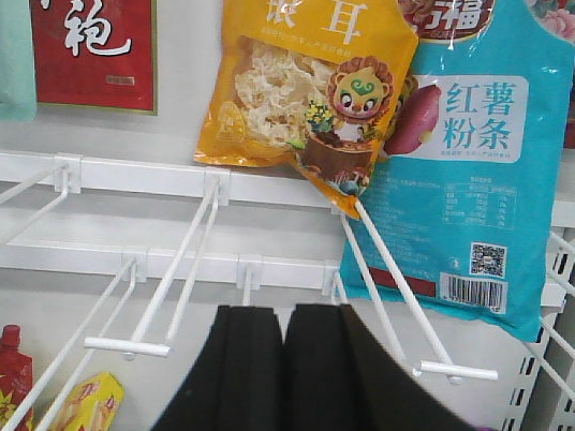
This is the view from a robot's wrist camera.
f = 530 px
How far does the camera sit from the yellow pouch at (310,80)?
around 456 millimeters
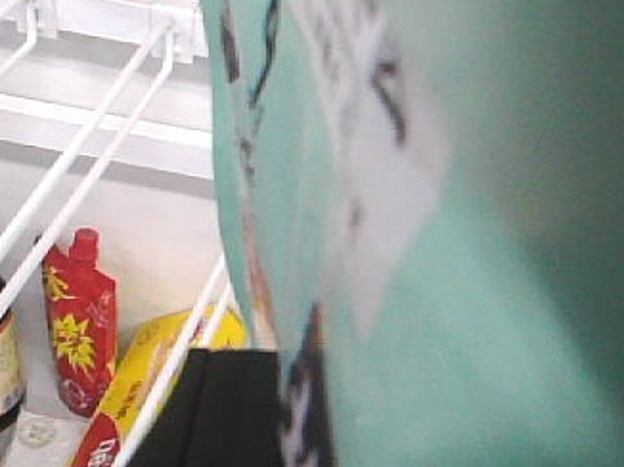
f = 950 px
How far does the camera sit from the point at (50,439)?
around 751 millimeters
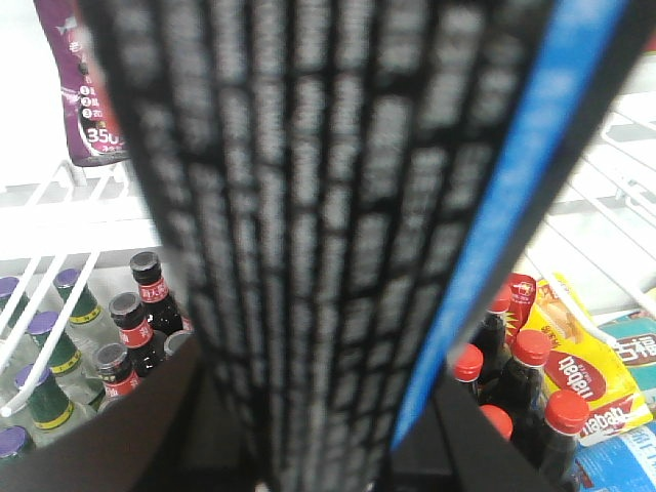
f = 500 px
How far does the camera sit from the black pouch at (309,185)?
around 47 millimeters
